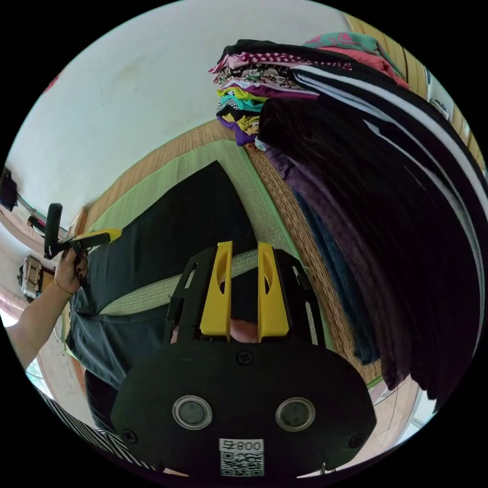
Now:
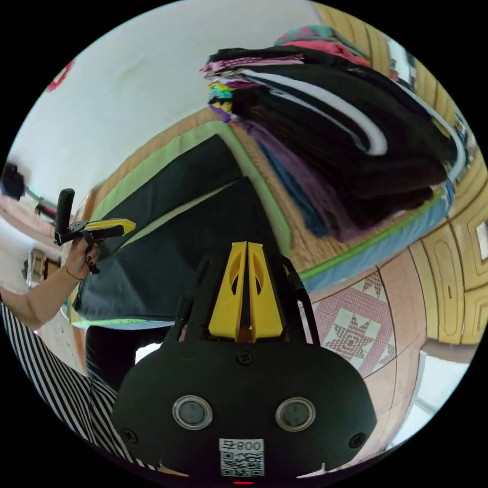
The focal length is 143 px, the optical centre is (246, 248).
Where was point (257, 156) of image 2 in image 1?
[286, 201]
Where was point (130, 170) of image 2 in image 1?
[122, 192]
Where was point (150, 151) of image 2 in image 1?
[144, 172]
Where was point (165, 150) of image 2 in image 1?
[161, 174]
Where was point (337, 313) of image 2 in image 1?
hidden
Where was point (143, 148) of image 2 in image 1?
[137, 167]
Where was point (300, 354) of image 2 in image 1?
on the gripper
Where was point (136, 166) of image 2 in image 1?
[128, 190]
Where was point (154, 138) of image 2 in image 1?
[150, 155]
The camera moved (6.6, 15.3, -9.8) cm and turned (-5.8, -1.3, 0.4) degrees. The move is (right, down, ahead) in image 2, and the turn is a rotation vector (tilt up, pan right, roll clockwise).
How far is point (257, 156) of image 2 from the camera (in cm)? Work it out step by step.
Same point in image 1: (286, 201)
Lens distortion: too large to triangulate
Depth: about 41.8 cm
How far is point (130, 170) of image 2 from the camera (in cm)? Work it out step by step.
Same point in image 1: (122, 192)
Lens distortion: too large to triangulate
Depth: about 73.5 cm
